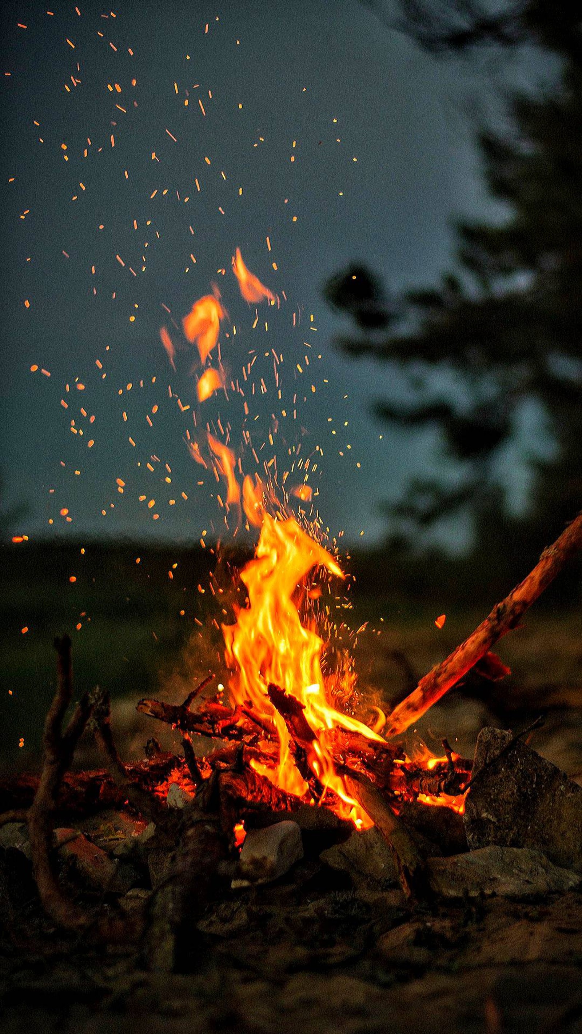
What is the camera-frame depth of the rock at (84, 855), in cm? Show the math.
Edges: (54, 830), (109, 884)
True span parallel to the image plane ≈ 32.1 cm
Apparent span = √((109 - 54)² + (884 - 830)²) = 77 px
Focal length ≈ 740 px
Depth = focal length · true span / apparent span = 740 · 32.1 / 77 = 308.5 cm
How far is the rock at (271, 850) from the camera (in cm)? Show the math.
Edges: (240, 854), (303, 854)
True span parallel to the image plane ≈ 24.2 cm
Apparent span = 303 - 240 = 63 px
Depth = focal length · true span / apparent span = 740 · 24.2 / 63 = 284.3 cm
